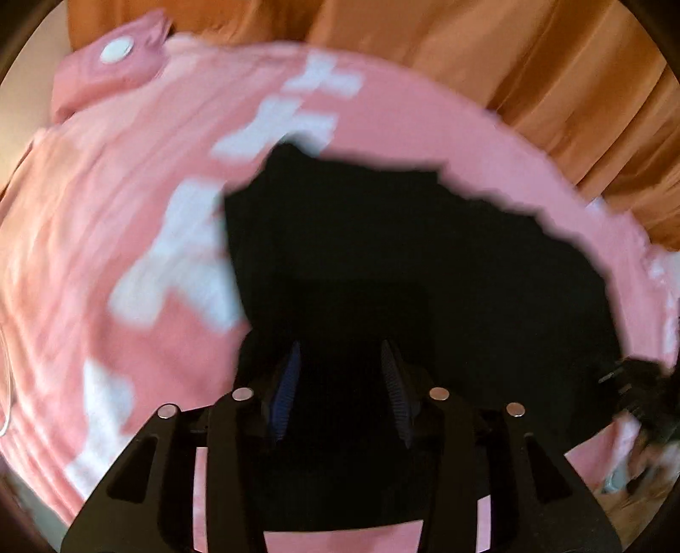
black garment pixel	[383, 238]
